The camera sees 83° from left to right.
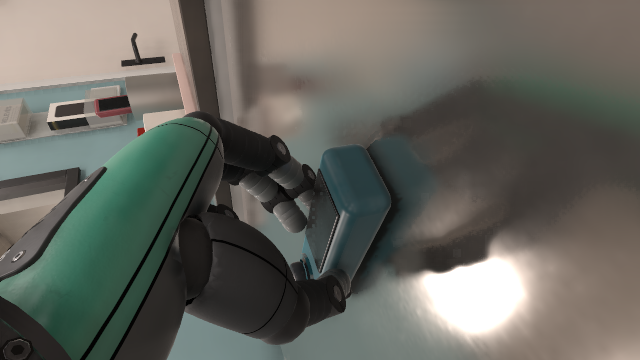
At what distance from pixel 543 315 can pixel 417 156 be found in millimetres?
60

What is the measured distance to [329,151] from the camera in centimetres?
15.5

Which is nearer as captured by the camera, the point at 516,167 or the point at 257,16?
the point at 516,167

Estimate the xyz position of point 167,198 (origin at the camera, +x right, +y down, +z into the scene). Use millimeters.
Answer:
(-40, 5, 94)

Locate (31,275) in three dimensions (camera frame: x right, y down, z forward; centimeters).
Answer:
(-5.7, 1.9, 7.1)

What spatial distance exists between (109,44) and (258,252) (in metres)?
1.628

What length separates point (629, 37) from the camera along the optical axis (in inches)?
2.43

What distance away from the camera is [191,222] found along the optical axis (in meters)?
0.098

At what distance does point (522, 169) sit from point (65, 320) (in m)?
0.101

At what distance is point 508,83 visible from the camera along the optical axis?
8.6 cm

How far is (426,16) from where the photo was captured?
108 millimetres

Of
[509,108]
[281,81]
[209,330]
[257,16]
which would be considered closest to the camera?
[509,108]

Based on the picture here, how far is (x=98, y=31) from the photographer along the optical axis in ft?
4.846

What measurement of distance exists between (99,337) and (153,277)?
0.015 metres

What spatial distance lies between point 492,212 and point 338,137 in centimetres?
10.4

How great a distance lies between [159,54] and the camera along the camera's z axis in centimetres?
138.9

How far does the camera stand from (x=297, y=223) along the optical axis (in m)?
0.202

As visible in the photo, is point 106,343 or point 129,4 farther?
point 129,4

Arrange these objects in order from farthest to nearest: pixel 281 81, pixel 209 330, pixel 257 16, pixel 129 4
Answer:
1. pixel 129 4
2. pixel 209 330
3. pixel 257 16
4. pixel 281 81

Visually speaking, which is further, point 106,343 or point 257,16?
point 257,16

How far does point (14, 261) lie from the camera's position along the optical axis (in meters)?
0.075

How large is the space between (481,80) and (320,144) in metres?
0.133

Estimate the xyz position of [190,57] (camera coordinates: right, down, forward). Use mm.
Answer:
(-182, -172, 508)
